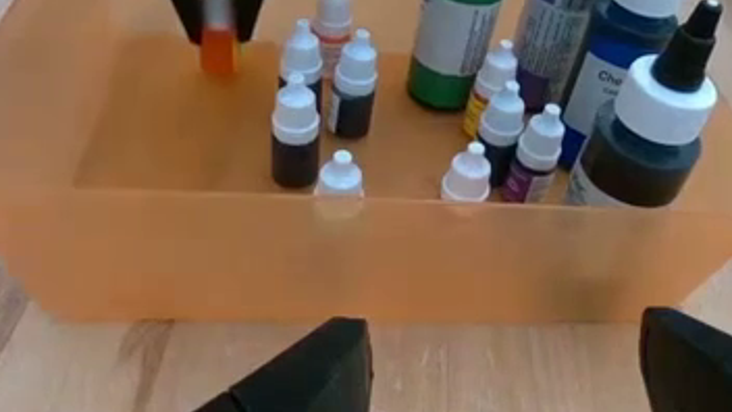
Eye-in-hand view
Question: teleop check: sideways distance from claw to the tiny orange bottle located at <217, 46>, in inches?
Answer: left: 4.3

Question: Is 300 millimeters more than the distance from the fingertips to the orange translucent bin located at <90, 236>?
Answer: Yep.

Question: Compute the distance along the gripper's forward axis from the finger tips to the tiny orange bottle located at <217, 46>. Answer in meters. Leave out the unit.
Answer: 0.206

